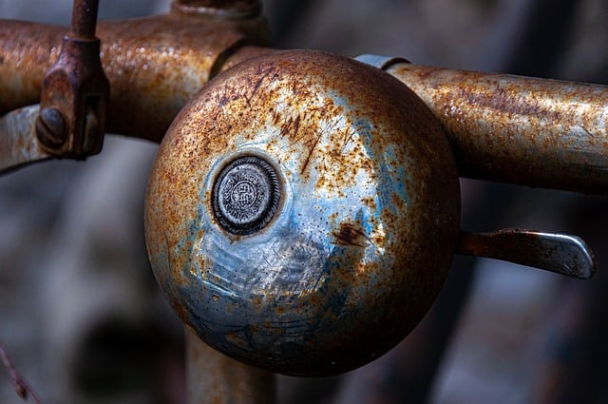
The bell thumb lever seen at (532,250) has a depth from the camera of 251 millimetres.
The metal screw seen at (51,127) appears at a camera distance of 288 millimetres.
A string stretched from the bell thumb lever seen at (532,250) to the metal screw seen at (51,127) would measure 100 millimetres.
